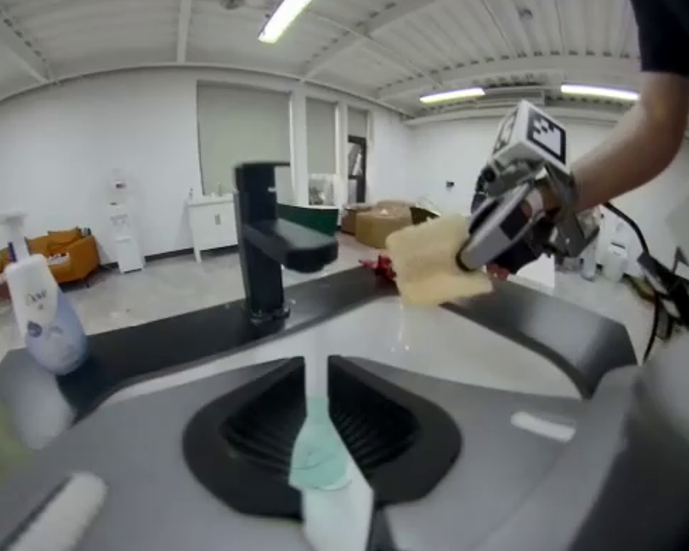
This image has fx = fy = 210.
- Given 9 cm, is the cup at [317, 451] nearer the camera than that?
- No.
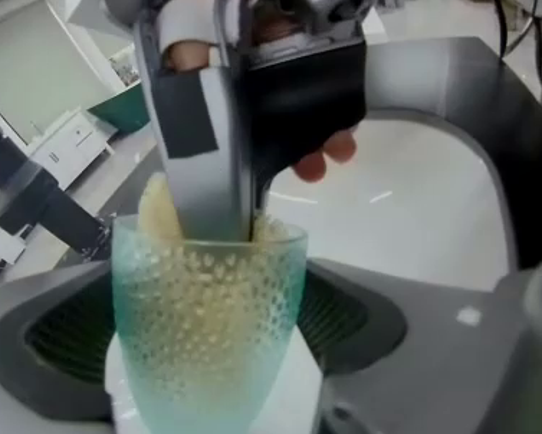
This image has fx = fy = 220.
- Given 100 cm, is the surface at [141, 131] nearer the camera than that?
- No.
